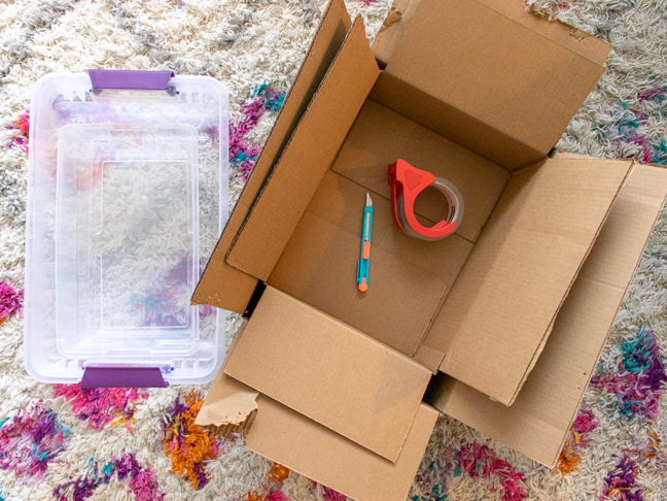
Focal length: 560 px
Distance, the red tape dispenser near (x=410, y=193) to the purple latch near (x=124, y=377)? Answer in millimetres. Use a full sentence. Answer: The segment joining the red tape dispenser near (x=410, y=193) and the purple latch near (x=124, y=377) has a length of 445 millimetres.
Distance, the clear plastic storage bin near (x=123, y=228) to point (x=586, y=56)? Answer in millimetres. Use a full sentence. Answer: The segment joining the clear plastic storage bin near (x=123, y=228) and point (x=586, y=56) has a length of 642 millimetres.
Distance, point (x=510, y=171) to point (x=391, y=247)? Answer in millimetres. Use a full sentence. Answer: The segment joining point (x=510, y=171) and point (x=391, y=247) has a length of 201 millimetres.
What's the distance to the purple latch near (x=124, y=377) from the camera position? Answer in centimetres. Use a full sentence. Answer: The camera is separated from the purple latch near (x=124, y=377) by 73 centimetres.
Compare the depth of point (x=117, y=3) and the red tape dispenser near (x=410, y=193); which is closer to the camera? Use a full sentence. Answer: Between point (x=117, y=3) and the red tape dispenser near (x=410, y=193), the one closer to the camera is the red tape dispenser near (x=410, y=193).
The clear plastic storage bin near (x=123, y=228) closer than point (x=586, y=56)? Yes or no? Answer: no
